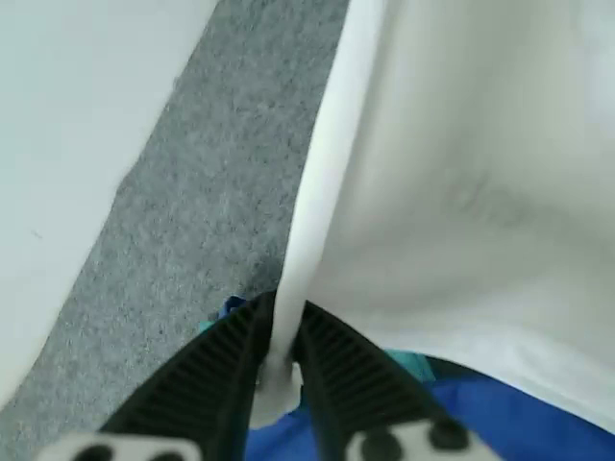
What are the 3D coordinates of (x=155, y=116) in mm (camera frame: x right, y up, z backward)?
(-130, 99, -375)

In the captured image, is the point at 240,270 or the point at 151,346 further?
the point at 151,346

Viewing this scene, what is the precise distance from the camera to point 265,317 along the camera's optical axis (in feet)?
0.396

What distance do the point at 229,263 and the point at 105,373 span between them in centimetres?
17.4

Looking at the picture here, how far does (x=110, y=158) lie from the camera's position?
0.380m

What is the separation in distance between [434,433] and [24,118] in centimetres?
35.8

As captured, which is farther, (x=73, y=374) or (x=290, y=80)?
(x=73, y=374)

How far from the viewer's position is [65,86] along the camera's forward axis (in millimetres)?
326

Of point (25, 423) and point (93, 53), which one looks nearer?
point (93, 53)

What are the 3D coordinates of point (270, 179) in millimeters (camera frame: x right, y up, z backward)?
(-25, 37, -303)

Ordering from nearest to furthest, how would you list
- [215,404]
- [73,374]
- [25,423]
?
[215,404] → [73,374] → [25,423]

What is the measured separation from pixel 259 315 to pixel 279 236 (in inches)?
6.92

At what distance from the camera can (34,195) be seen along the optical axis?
361mm

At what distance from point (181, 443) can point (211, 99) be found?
0.307 metres

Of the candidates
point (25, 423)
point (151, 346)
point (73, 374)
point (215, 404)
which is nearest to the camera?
point (215, 404)

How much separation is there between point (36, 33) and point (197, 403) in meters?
0.313

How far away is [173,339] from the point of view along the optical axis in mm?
342

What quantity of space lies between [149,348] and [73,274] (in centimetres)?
12.9

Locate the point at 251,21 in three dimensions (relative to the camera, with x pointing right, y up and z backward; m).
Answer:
(-0.041, 0.158, -0.327)

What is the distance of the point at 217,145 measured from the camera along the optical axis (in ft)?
1.097

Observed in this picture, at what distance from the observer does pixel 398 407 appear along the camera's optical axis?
8.6cm

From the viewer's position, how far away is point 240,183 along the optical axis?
0.318 m

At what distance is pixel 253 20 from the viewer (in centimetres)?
32.7
